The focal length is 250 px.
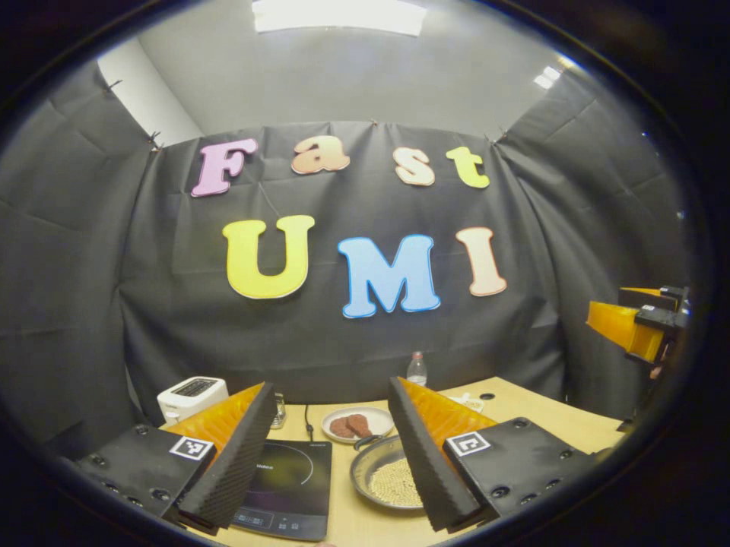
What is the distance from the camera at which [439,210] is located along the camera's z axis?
1020 millimetres

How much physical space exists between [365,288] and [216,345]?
0.61m

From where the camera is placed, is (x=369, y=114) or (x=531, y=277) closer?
(x=531, y=277)

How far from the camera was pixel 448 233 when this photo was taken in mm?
995

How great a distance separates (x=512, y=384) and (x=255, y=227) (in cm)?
123.9

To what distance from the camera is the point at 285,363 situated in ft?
2.57

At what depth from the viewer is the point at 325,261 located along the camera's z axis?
889 millimetres

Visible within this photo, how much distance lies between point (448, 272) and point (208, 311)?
94.5 cm

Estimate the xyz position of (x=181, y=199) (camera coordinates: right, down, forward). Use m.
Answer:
(-0.812, -0.395, 0.821)

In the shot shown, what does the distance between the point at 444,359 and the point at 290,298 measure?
641mm

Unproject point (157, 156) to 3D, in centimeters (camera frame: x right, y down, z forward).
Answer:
(-110.8, -77.2, 81.9)

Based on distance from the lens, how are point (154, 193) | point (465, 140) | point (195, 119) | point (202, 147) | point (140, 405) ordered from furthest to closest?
point (195, 119) → point (465, 140) → point (202, 147) → point (154, 193) → point (140, 405)

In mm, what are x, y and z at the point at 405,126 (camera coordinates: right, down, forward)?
(269, -933, 1128)

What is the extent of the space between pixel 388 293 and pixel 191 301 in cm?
75.6

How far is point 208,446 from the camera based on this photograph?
0.174 ft

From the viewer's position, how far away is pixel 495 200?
1.07 m

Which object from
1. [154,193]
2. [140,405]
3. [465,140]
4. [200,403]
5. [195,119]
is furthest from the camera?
[195,119]

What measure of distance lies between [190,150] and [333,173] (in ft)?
2.65

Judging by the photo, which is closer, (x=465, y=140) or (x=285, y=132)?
(x=285, y=132)

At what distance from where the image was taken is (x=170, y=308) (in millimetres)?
708

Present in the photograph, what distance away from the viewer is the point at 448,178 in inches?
42.28

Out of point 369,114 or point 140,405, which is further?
point 369,114

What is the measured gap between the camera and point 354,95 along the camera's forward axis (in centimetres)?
181.1
